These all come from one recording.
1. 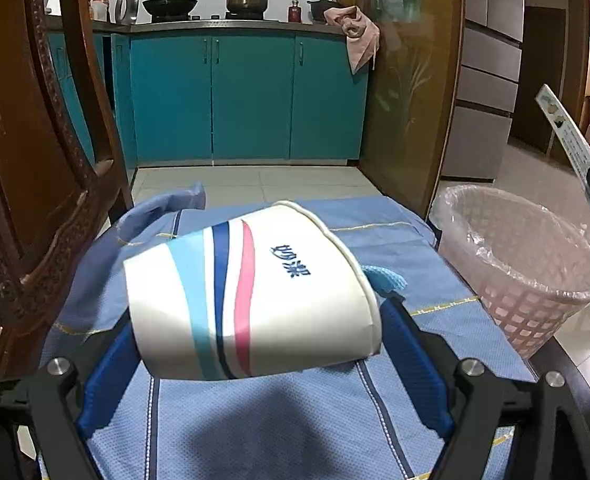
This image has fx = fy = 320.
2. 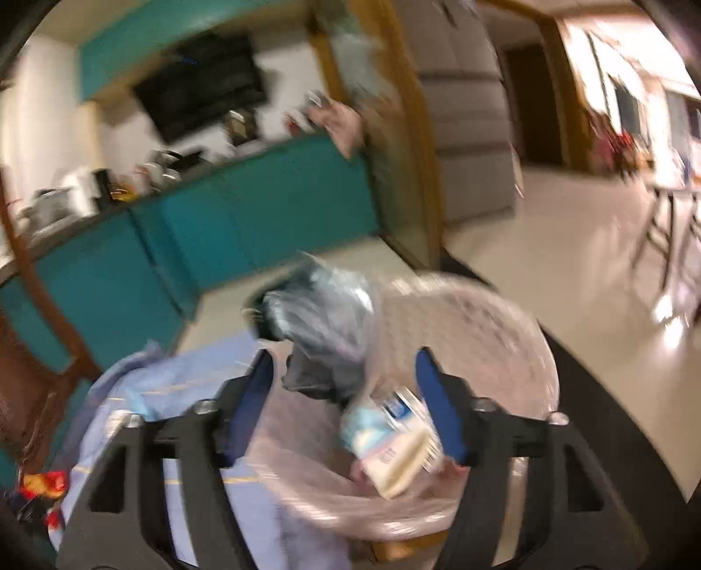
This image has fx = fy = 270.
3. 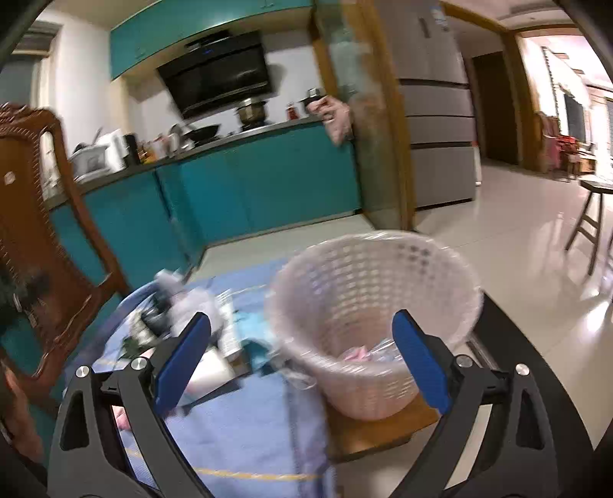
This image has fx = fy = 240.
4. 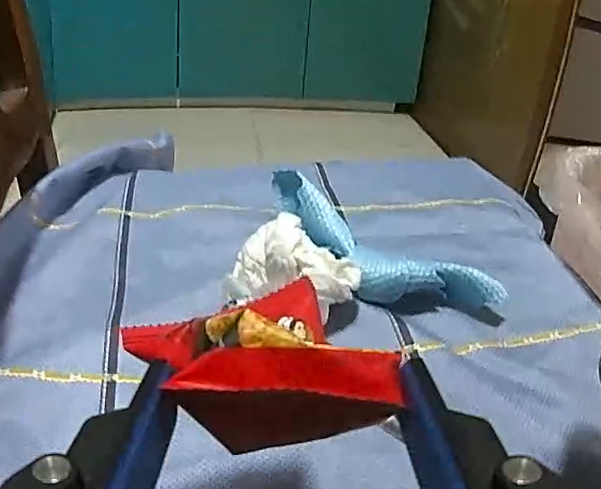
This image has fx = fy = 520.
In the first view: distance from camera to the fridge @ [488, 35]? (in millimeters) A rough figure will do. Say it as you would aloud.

One thousand three hundred sixty millimetres.

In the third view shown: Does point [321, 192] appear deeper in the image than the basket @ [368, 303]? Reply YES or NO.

YES.

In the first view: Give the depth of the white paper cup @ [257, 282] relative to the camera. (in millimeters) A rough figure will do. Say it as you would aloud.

One hundred four millimetres.

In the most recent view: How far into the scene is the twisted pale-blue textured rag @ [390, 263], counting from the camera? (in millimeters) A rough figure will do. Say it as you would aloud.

Three hundred nine millimetres.

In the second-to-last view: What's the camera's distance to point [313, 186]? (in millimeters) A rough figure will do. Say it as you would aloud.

One thousand six hundred seventy-eight millimetres.

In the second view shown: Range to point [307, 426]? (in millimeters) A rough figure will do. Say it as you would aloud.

Two hundred sixty-six millimetres.

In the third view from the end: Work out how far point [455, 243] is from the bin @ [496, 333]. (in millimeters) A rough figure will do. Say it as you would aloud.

One thousand three hundred twenty-three millimetres.

